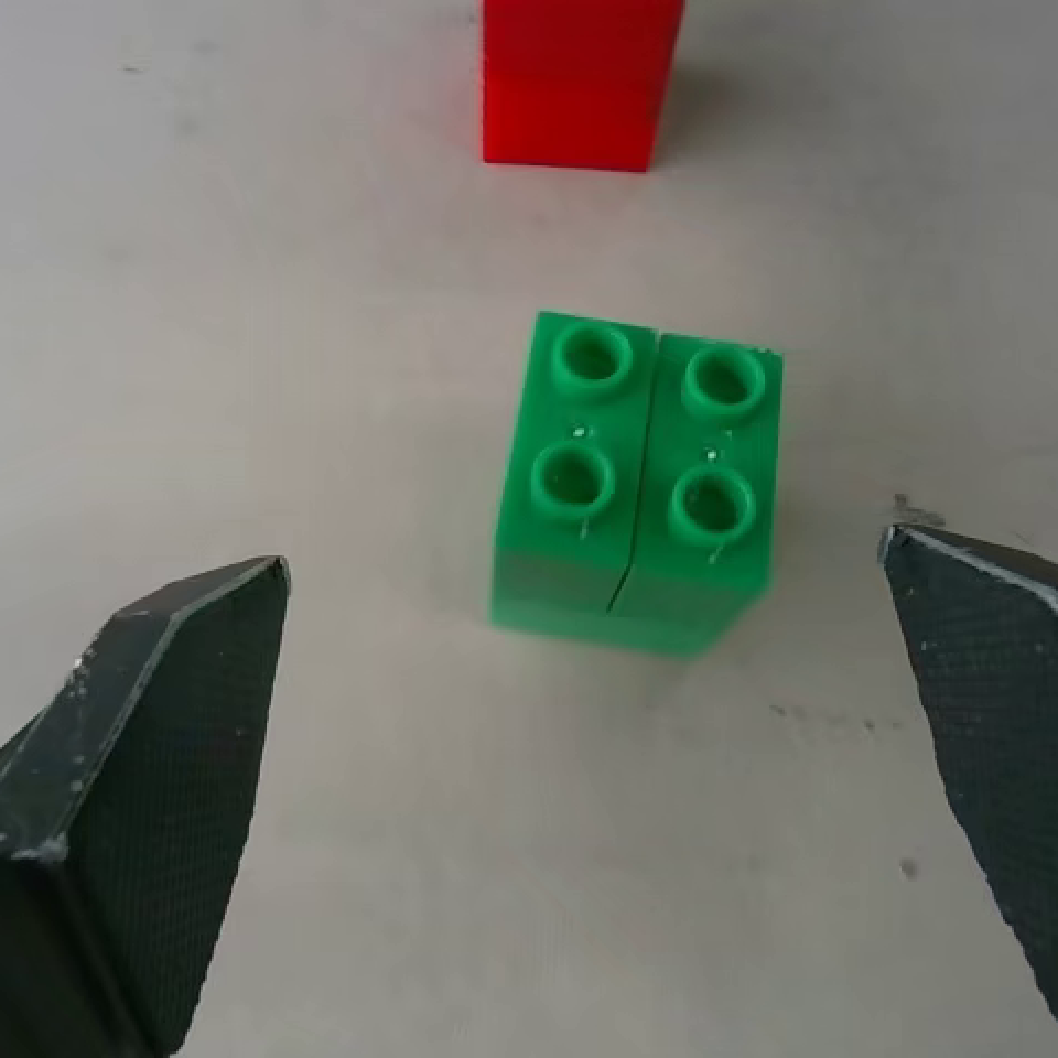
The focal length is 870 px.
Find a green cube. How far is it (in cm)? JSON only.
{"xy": [633, 483], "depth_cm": 10.3}
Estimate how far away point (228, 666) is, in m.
0.082
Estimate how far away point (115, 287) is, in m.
0.141
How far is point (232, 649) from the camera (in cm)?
8.4
